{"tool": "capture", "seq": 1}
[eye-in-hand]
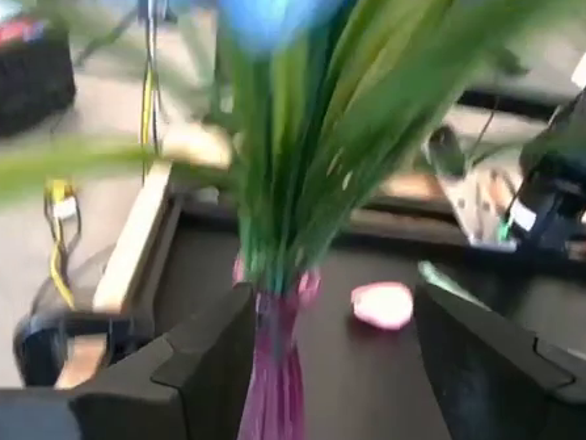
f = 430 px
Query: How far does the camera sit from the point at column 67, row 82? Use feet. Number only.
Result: 6.8
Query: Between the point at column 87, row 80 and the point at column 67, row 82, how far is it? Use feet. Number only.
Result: 1.1
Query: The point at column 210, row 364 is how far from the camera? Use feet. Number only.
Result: 0.2
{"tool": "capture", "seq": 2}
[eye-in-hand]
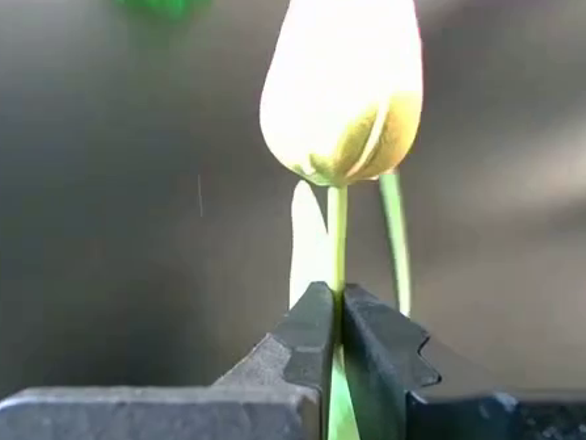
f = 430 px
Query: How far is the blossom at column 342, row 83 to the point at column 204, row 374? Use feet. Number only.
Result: 0.5
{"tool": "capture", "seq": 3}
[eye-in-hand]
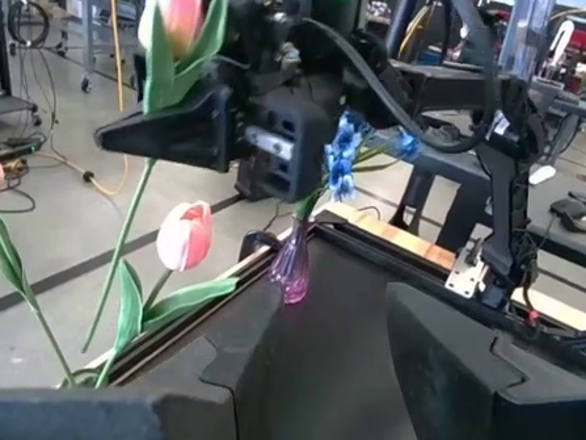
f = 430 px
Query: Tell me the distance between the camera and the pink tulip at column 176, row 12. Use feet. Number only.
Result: 0.8
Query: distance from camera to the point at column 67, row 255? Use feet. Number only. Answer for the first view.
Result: 4.6
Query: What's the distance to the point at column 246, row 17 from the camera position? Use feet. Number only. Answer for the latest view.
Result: 0.9
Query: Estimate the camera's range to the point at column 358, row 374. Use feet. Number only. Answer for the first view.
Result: 1.0
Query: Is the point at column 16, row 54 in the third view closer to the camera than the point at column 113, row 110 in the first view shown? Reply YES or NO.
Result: NO
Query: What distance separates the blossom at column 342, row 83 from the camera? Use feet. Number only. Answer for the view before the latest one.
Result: 0.3
